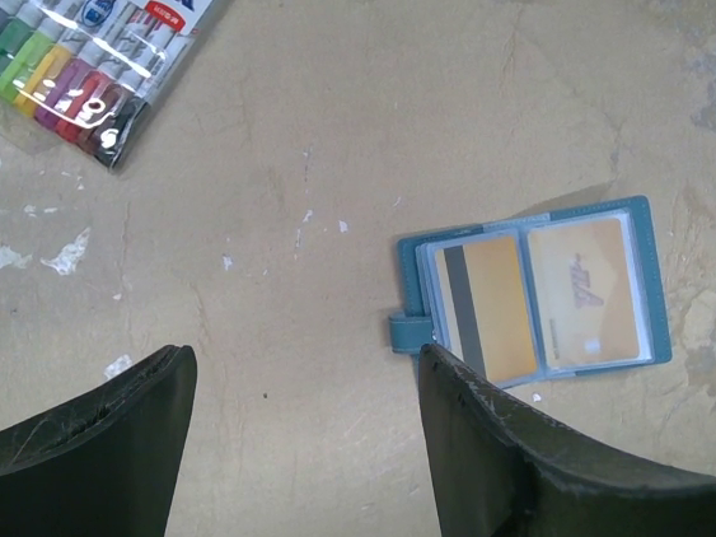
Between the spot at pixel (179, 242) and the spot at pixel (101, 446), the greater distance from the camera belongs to the spot at pixel (179, 242).
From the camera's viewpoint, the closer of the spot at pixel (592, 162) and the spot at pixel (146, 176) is the spot at pixel (146, 176).
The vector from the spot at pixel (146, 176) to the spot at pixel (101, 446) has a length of 24.7 centimeters.
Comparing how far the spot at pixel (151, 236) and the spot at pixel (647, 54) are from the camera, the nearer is the spot at pixel (151, 236).
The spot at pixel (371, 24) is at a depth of 33.2 centimeters.
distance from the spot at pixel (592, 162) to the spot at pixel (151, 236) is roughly 28.0 centimeters
